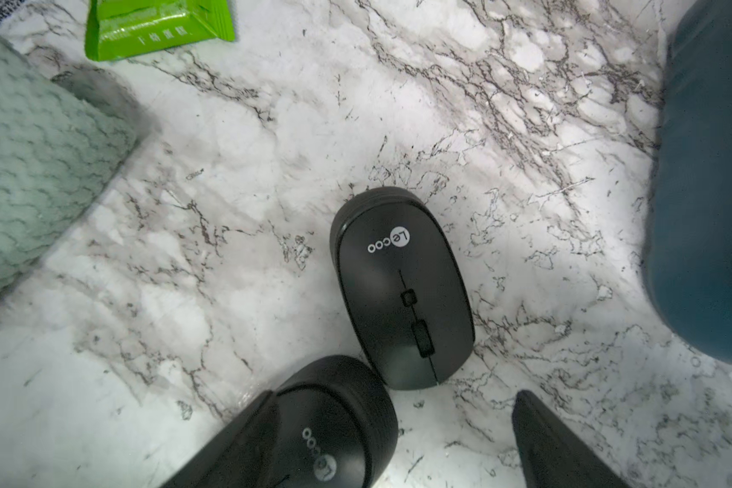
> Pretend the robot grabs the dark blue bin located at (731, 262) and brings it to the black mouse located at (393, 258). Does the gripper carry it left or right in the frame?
left
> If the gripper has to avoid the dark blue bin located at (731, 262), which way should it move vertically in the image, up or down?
down
